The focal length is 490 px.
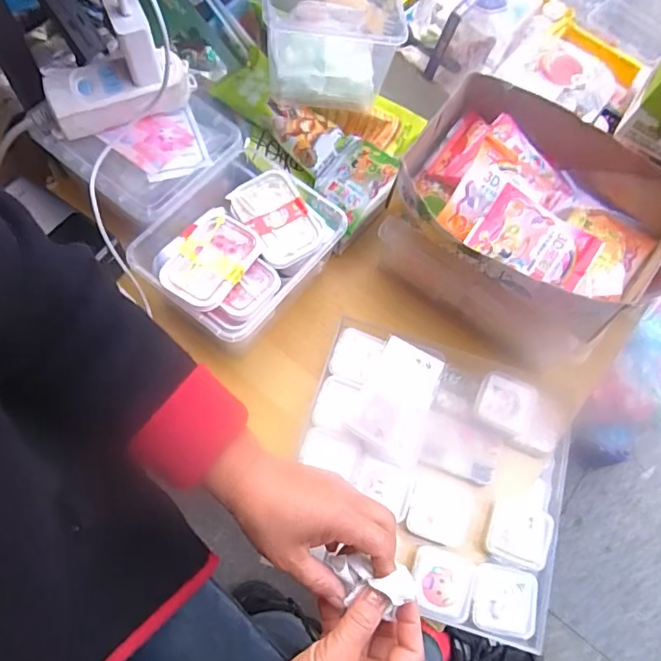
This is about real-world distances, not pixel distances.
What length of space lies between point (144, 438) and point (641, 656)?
3.429 feet

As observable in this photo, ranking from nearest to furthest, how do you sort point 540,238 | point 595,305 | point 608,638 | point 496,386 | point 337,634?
point 337,634 < point 595,305 < point 540,238 < point 496,386 < point 608,638

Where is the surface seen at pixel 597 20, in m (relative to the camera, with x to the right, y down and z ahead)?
(0.751, -0.868, 1.468)

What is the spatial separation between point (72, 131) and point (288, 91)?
0.214 meters

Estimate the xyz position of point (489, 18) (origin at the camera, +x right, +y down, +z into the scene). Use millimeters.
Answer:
(166, -324, 543)

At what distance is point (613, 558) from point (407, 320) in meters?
0.787

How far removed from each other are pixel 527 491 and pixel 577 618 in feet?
2.102

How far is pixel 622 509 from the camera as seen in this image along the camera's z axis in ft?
3.264

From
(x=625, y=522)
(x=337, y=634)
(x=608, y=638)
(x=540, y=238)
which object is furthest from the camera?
(x=625, y=522)

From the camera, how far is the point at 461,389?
1.654ft

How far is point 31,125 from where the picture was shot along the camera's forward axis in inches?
18.63

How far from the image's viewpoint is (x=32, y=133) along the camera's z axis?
47.3 cm

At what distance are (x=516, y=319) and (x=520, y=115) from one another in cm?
18.5

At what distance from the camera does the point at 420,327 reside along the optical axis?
537mm

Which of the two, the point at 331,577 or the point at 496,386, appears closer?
the point at 331,577

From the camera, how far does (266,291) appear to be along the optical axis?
444 millimetres

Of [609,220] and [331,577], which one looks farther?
[609,220]

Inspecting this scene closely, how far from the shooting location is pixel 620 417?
806 mm

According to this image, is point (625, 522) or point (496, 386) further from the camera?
point (625, 522)

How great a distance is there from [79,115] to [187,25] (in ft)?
0.604

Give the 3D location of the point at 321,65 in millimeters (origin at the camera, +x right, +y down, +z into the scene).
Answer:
(-9, -261, 508)

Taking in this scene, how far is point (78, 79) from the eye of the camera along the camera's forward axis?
0.465 metres

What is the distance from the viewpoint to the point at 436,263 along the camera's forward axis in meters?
0.493
